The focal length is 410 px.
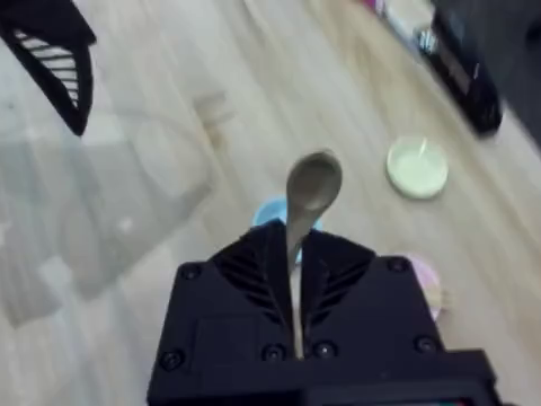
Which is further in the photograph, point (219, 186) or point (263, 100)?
point (263, 100)

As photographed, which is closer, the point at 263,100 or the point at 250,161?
the point at 250,161

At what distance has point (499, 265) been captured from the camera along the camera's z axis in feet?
1.587

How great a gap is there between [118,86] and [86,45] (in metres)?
0.292

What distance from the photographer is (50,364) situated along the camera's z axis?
1.328ft

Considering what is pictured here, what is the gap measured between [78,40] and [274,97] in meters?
0.319

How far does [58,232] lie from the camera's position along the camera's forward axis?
17.95 inches

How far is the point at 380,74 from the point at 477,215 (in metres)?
0.235

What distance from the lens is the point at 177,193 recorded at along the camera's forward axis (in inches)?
19.08

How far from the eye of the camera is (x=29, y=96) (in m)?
0.519

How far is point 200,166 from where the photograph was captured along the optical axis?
0.501 m

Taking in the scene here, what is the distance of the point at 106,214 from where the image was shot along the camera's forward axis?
1.535ft

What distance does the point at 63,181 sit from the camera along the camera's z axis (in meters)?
0.480

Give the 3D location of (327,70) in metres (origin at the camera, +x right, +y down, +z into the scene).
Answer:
(0.080, -0.186, 0.572)

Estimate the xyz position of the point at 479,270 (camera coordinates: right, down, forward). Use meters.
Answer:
(0.249, 0.080, 0.479)

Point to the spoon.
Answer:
(309, 195)

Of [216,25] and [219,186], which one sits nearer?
[219,186]

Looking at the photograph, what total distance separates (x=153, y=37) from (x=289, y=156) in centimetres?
25.3
